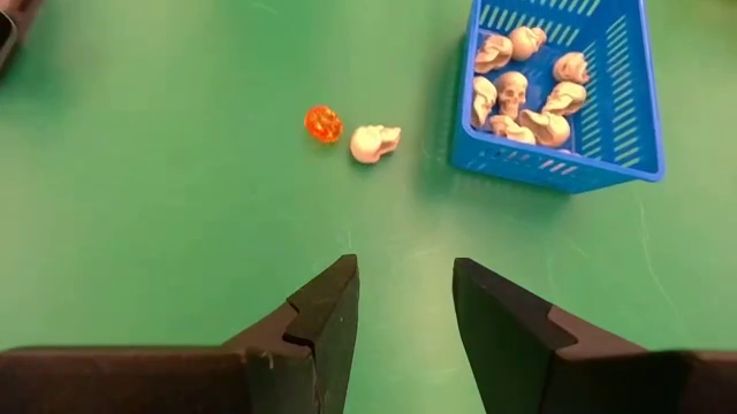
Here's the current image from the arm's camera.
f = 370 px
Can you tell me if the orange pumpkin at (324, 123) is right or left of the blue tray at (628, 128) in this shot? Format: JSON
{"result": "left"}
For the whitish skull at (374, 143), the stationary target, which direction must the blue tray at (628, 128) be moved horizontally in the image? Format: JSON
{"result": "left"}
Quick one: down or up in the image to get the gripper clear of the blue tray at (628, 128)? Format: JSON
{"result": "down"}
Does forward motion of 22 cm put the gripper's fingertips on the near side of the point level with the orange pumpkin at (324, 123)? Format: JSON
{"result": false}
